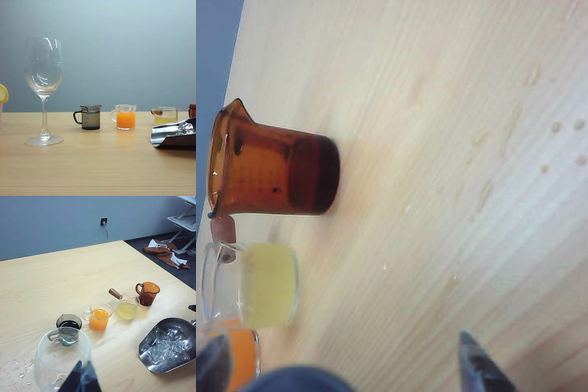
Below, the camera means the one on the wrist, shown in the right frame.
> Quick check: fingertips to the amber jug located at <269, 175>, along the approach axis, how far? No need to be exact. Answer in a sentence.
Along the tool axis, the amber jug located at <269, 175> sits beyond the tool tip by 0.11 m.
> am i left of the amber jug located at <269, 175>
No
